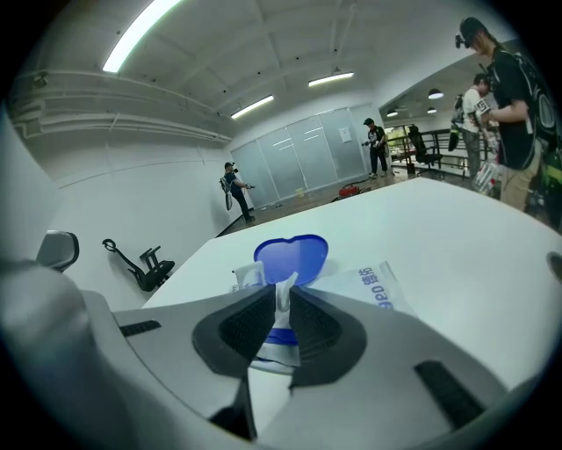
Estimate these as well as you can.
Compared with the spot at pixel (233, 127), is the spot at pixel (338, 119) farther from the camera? No
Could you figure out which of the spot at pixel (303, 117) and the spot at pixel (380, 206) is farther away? The spot at pixel (303, 117)
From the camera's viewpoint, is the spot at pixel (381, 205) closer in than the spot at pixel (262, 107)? Yes
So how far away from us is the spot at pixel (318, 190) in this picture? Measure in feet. 13.6 ft
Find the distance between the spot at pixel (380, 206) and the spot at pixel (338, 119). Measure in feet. 15.4 ft
